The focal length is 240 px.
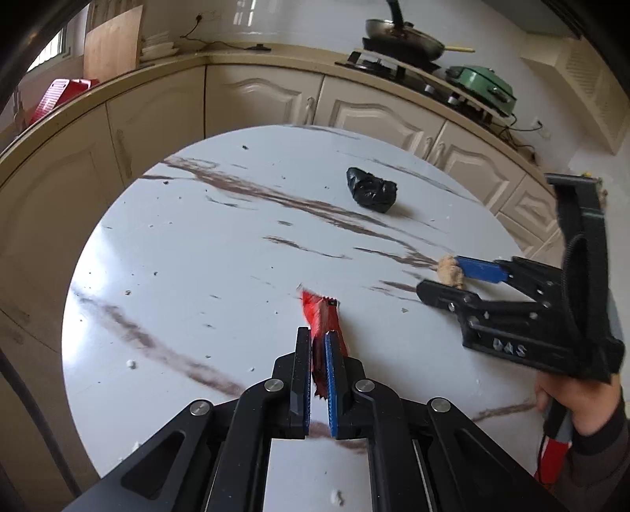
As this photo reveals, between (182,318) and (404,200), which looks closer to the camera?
(182,318)

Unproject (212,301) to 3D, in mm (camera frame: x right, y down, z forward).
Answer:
(-98, 28, 204)

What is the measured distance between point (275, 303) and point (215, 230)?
0.11 m

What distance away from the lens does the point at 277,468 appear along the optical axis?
13.6 cm

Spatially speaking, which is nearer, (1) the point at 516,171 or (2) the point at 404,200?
(2) the point at 404,200

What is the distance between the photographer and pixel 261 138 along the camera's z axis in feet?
1.27

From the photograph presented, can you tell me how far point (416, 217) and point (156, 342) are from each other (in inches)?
13.78

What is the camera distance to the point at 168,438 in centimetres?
4.3

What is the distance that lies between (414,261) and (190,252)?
0.25 m

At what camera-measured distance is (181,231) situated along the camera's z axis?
0.793 ft

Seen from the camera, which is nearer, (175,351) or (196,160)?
(175,351)

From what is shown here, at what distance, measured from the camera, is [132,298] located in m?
0.18

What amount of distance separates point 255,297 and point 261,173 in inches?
7.65

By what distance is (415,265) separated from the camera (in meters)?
0.28

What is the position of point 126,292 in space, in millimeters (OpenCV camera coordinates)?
(-194, 21, 187)

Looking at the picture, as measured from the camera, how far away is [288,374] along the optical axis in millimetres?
80

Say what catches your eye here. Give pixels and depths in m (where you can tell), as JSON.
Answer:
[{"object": "wok", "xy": [401, 35]}, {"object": "white marble table", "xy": [196, 244], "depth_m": 0.236}, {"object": "green appliance", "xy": [484, 84]}, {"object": "ball", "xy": [449, 270]}, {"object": "red snack wrapper", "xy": [320, 312]}]

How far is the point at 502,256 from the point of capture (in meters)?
0.33
